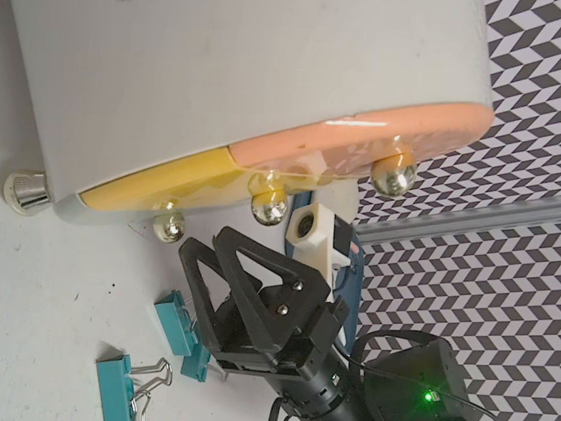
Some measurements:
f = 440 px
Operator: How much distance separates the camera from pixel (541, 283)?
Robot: The depth is 0.867 meters.
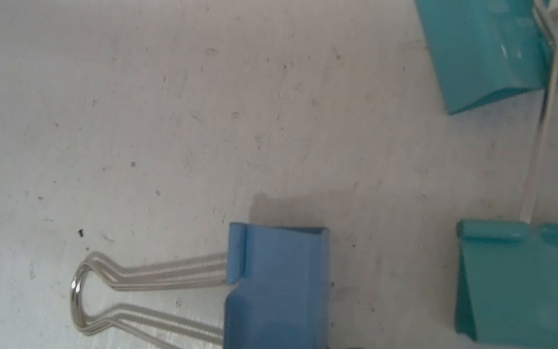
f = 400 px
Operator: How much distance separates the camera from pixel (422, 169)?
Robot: The depth is 0.106 meters.
